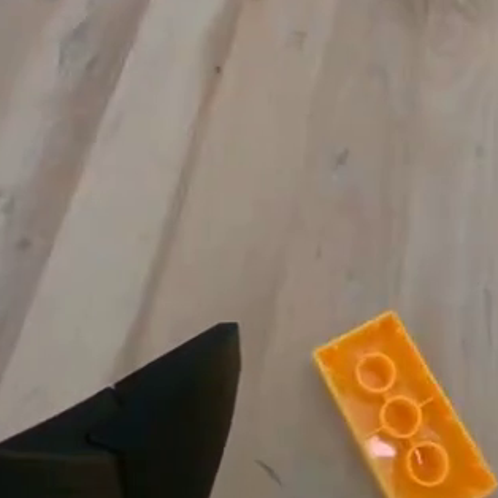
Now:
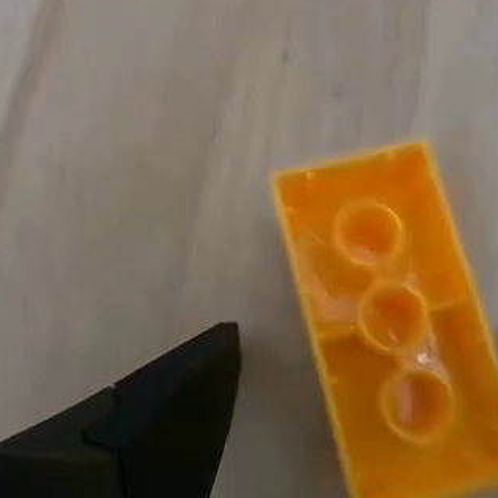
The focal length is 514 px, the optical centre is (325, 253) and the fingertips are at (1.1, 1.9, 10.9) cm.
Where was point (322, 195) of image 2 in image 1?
[345, 356]
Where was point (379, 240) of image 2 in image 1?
[382, 374]
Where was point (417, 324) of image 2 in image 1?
[416, 418]
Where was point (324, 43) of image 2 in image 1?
[342, 244]
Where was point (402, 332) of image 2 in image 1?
[408, 425]
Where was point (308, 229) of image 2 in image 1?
[341, 376]
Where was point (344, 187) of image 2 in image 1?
[355, 347]
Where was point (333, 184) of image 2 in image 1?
[349, 347]
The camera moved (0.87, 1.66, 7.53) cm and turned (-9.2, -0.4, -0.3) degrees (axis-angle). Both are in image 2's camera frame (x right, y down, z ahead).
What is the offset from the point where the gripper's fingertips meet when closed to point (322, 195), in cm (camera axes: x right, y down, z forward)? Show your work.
In image 1: (345, 356)
Lens distortion: small
Corrected for the turn = (345, 356) rotated by (9.2, 0.4, 0.3) degrees = (348, 272)
Parallax in y = 272 - 195 = 77 px
Pixels from centre = 272 - 253 = 19 px
Depth = (focal length · move down - pixels from centre · move ahead) / parallax = (514 · 1.66 - 19 · 7.53) / 77 = (853.24 - 143.07) / 77 = 710.17 / 77 = 9.2 cm
Right of the camera = (x - centre x) · depth / focal length = (322 - 325) · 9.2 / 514 = -0.1 cm
Down from the camera = (y - centre y) · depth / focal length = (195 - 253) · 9.2 / 514 = -1.0 cm
From the fingertips = (right, down, depth) - fingertips = (-0.1, -1.0, 9.2) - (1.1, 1.9, 10.9) = (-1.2, -2.9, -1.7) cm
If I closed now, would that point be between the fingertips? no
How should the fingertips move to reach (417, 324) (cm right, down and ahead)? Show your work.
In image 1: (416, 418)
Lens distortion: too large to triangulate
Depth ≈ 9.2 cm
Right of the camera = (x - centre x) · depth / focal length = (417 - 325) · 9.2 / 514 = 1.6 cm
Down from the camera = (y - centre y) · depth / focal length = (324 - 253) · 9.2 / 514 = 1.3 cm
From the fingertips = (right, down, depth) - fingertips = (1.6, 1.3, 9.2) - (1.1, 1.9, 10.9) = (0.5, -0.6, -1.7) cm
If I closed now, would that point be between the fingertips? maybe
